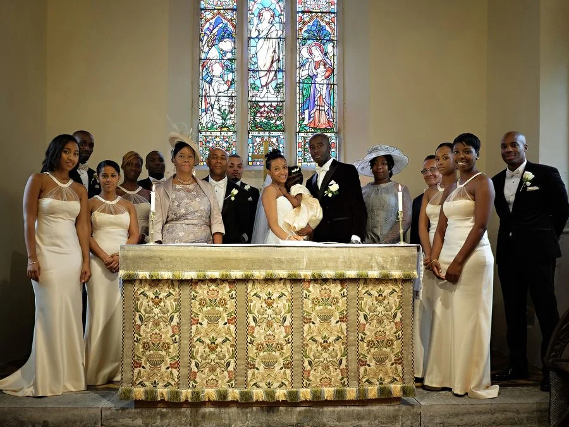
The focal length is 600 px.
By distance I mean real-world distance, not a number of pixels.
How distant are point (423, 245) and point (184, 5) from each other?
16.3 feet

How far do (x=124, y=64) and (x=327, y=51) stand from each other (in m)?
2.74

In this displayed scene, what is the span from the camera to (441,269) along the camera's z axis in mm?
4580

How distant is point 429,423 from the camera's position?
401 cm

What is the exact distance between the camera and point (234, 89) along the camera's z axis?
8.27 metres

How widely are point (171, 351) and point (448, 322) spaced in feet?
6.89

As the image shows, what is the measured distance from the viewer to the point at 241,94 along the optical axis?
824 centimetres

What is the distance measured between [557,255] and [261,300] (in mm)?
2580

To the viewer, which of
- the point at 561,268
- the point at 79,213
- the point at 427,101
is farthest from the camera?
the point at 427,101

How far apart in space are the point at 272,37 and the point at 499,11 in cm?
298

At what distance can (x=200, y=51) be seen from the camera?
325 inches

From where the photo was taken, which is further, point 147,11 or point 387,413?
point 147,11

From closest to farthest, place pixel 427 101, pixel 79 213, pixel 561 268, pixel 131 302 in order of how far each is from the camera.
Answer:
pixel 131 302, pixel 79 213, pixel 561 268, pixel 427 101

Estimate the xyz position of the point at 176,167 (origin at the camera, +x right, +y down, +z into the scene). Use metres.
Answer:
(-0.87, -0.37, 4.85)

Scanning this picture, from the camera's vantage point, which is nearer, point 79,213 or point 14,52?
point 79,213

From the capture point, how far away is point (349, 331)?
389cm

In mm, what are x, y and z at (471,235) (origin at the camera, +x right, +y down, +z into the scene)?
(1371, 158, 4371)

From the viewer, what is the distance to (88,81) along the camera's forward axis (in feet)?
24.9

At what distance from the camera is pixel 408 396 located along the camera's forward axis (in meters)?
4.01

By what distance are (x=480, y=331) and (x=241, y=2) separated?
230 inches

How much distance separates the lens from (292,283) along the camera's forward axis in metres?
3.87

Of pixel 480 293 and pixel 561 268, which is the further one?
pixel 561 268

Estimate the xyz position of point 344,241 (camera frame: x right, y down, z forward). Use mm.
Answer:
(536, 250, 5360)
